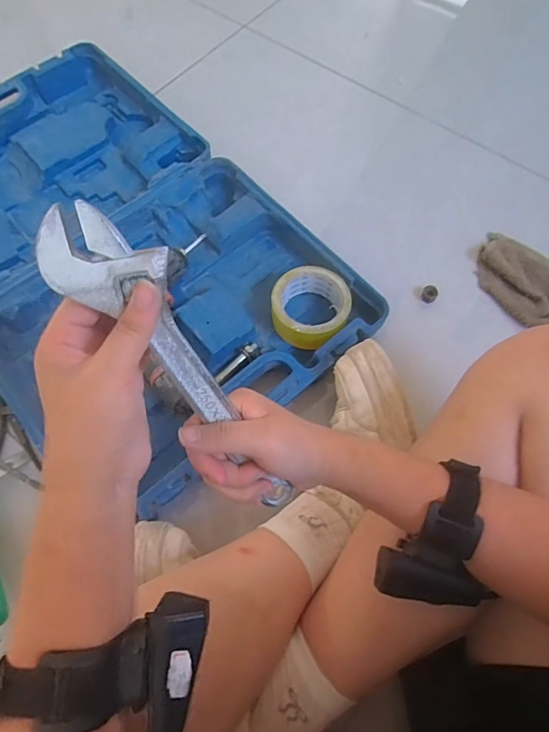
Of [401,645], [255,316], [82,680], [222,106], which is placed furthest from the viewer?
[222,106]

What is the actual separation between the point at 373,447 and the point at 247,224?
0.445m

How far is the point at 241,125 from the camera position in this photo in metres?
0.785

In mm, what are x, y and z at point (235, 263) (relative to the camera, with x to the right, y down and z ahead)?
(-57, -150, 670)

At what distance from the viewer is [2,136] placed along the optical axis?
2.482ft

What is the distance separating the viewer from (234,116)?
31.25 inches

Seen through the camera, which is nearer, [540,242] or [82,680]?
[82,680]

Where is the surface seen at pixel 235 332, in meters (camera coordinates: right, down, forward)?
(-0.050, -0.043, 0.595)

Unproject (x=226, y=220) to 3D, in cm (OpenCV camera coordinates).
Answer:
(-6.8, -20.7, 65.1)

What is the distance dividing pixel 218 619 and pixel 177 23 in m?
1.086

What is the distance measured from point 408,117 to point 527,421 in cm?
61.1

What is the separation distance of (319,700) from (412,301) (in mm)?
484

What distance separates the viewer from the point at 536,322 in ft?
2.000

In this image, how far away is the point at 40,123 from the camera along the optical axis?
30.53 inches

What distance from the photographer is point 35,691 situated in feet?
0.715

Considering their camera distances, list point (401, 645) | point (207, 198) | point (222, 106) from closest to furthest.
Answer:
point (401, 645)
point (207, 198)
point (222, 106)

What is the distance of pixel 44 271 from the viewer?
24.3 cm

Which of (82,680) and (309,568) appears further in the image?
(309,568)

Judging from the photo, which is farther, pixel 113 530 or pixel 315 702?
pixel 315 702

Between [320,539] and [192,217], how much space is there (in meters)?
0.482

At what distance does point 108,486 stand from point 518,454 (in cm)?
30.1

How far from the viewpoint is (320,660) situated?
381mm

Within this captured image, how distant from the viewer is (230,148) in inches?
30.49
